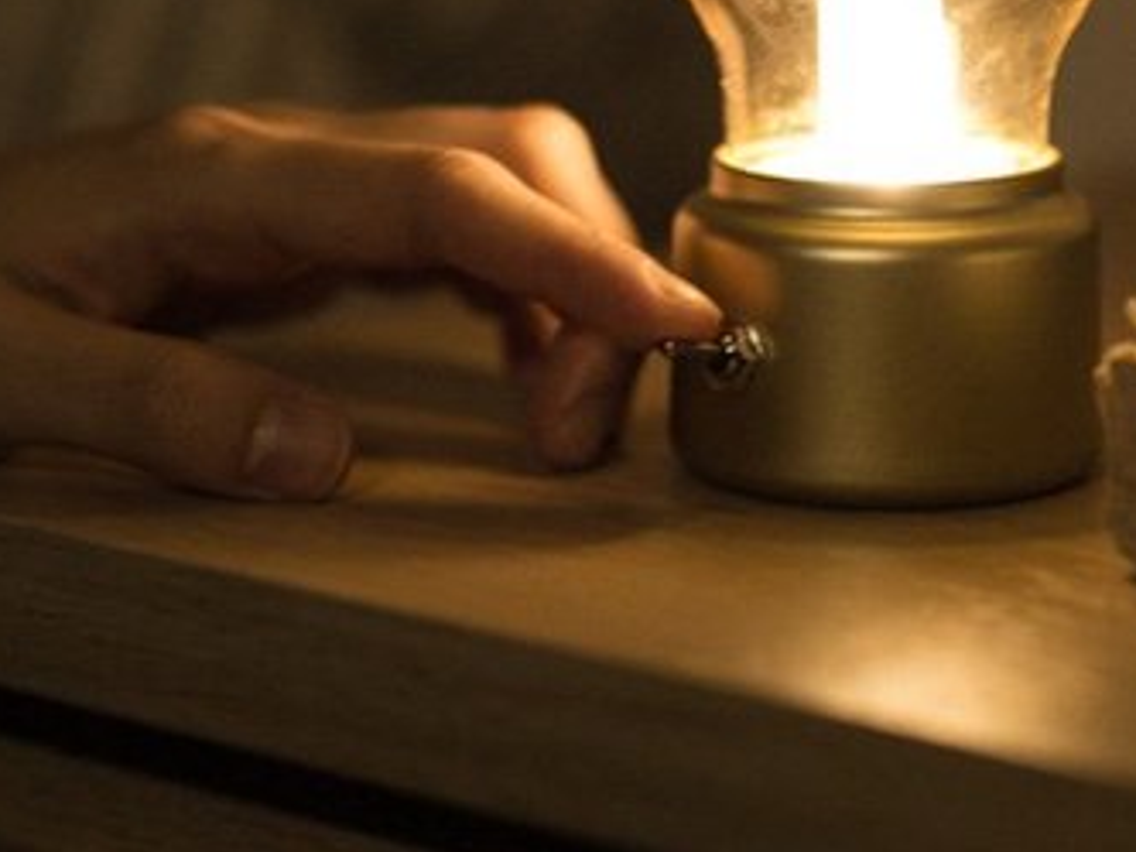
Can you tell how far the gold cylindrical base @ (x=891, y=340) is from the camera? The distance from the camera to the gold cylindrical base @ (x=891, y=340) is 34.2 inches.
What's the depth of the light bulb lamp @ (x=887, y=90) in this frame? The distance between the lens and the light bulb lamp @ (x=887, y=90) is 36.0 inches.
Tell me the distance from the viewpoint to point (x=846, y=313). Relative to the camera, point (x=846, y=313) sits at a depth of 34.2 inches.
What's the z-distance of point (x=29, y=289) from the camera? The scene depth at point (x=29, y=289) is 36.5 inches.
At what distance from the camera does point (x=703, y=289) appear? The distance from the camera to point (x=703, y=289) is 35.2 inches.
What's the range from the camera to point (x=911, y=220)? The depth of point (x=911, y=220) is 34.3 inches.
Give an estimate of the distance between the gold cylindrical base @ (x=891, y=340) and the light bulb lamp @ (x=887, y=90). As the crow flies, the gold cylindrical base @ (x=891, y=340) to the light bulb lamp @ (x=887, y=90) is 2.3 inches.
